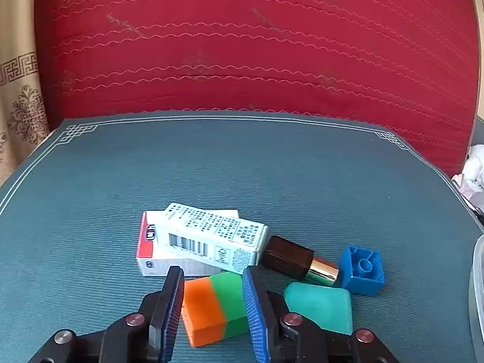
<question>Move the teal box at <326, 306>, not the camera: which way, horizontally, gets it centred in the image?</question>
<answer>Left</answer>
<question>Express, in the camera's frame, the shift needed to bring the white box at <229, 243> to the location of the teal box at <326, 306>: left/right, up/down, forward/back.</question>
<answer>Right by 2.5 inches; down by 1.7 inches; forward by 0.1 inches</answer>
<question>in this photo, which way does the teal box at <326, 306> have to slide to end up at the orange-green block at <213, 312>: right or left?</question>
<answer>Left</answer>
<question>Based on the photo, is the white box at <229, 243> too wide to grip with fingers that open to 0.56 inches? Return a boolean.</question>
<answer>True</answer>
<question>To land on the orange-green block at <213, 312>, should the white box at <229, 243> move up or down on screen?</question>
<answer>Down</answer>
